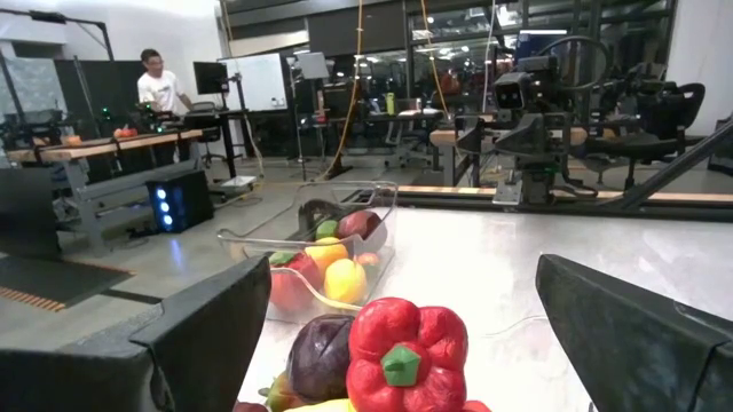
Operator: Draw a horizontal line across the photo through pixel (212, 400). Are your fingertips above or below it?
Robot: above
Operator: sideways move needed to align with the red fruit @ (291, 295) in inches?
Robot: 3.9 left
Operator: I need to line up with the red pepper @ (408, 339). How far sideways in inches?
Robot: 0.4 right
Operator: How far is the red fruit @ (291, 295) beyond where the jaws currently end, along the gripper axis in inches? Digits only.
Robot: 10.3
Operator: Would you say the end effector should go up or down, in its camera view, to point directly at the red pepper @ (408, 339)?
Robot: down
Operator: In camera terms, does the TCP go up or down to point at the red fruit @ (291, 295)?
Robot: down
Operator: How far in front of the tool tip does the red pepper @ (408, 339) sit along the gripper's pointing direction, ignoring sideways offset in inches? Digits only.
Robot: 2.7
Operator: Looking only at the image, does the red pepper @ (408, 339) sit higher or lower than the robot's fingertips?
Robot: lower
